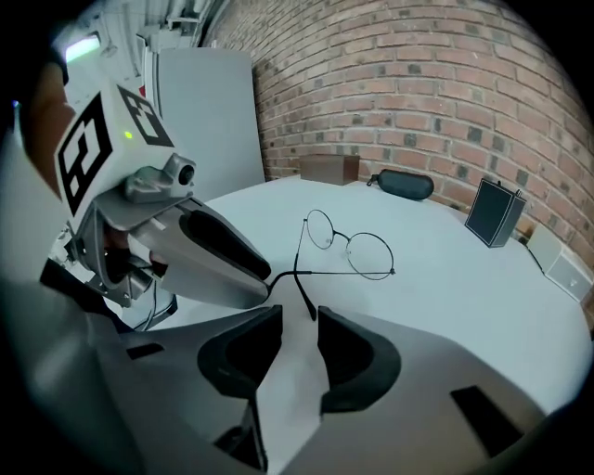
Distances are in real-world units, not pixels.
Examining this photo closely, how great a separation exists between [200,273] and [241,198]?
410mm

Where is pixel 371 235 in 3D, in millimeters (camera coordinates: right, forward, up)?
(118, 217, 4)

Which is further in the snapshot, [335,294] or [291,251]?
[291,251]

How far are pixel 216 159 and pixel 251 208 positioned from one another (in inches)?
19.80

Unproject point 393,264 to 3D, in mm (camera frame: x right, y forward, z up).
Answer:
(122, 162, -35)

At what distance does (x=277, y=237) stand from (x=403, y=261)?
0.195m

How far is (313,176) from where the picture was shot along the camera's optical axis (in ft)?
1.668

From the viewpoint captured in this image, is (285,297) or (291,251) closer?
(285,297)

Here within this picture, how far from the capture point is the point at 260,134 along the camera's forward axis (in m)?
0.777

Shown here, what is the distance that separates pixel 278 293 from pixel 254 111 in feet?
3.028

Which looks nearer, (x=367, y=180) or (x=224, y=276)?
(x=224, y=276)

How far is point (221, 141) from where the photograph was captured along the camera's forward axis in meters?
0.570

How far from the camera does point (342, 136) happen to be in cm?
46.5

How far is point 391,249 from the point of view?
0.186 metres

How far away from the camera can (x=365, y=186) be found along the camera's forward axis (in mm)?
443

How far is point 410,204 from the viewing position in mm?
309

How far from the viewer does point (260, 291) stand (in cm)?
9.8
